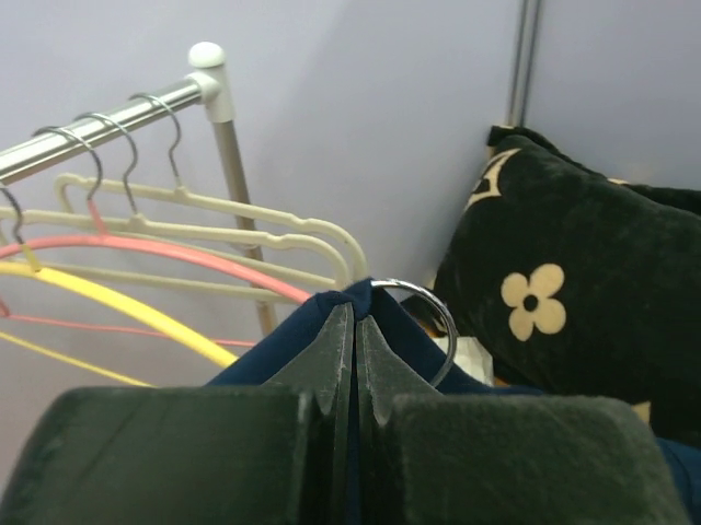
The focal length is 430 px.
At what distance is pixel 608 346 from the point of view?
516mm

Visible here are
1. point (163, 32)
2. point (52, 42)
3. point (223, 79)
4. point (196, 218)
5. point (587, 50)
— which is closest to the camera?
point (223, 79)

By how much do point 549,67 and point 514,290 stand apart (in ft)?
1.314

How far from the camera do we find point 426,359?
0.161 meters

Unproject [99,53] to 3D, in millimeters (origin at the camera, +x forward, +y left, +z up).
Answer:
(457, 279, 231)

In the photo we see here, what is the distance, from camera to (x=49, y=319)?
1.831 feet

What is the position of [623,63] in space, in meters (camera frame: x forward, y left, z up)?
(0.624, -0.394, 0.300)

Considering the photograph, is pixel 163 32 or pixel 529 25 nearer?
pixel 163 32

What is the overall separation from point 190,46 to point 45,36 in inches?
5.52

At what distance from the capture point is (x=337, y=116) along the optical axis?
2.089 ft

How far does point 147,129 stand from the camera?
1.689 feet

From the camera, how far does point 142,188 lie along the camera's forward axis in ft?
1.360

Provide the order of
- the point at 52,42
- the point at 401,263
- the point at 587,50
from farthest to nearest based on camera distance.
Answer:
the point at 401,263 → the point at 587,50 → the point at 52,42

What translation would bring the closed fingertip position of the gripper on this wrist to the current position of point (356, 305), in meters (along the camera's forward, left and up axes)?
(-0.010, -0.001, 0.006)

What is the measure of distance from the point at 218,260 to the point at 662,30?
25.81 inches

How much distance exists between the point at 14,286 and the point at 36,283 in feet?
0.071

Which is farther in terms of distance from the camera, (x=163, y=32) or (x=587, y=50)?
(x=587, y=50)

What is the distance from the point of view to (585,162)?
0.738 meters

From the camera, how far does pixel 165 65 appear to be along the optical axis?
494 millimetres

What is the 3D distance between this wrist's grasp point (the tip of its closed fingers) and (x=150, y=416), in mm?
118

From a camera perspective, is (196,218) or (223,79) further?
(196,218)

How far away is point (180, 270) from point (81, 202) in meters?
0.157

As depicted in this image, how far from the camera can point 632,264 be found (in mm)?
515

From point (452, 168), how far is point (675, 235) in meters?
0.393

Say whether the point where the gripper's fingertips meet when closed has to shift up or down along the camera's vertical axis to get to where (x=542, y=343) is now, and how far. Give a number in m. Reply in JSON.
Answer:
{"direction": "down", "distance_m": 0.089}

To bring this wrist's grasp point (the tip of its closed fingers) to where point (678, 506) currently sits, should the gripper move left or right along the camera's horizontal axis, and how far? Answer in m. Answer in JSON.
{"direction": "right", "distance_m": 0.023}

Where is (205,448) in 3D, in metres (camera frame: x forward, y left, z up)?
(0.031, 0.011, -0.013)
